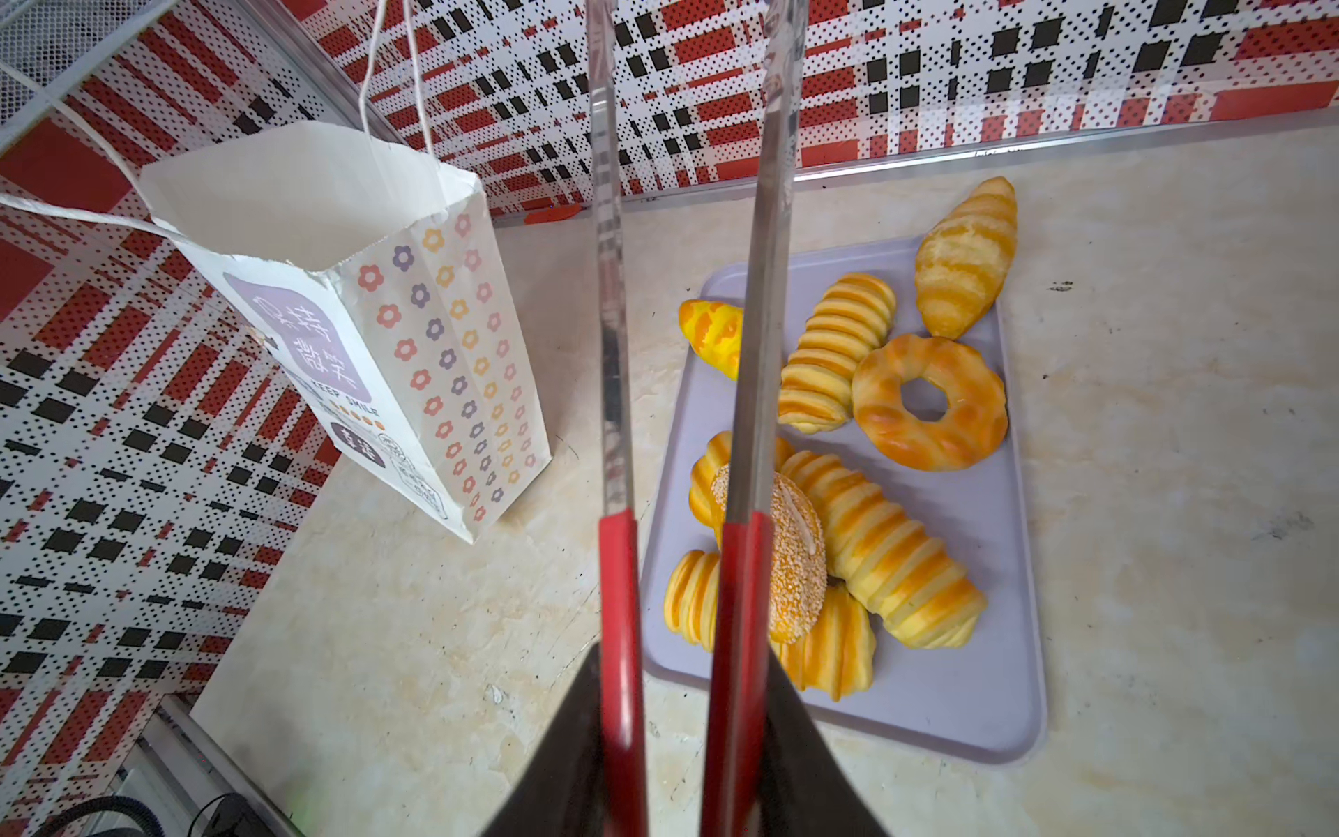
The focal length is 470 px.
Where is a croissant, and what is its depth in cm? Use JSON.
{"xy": [964, 257], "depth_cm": 35.7}
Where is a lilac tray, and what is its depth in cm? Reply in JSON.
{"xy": [959, 702], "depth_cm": 28.0}
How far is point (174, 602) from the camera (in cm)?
57.2
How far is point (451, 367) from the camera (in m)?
0.340
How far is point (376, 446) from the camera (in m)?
0.396
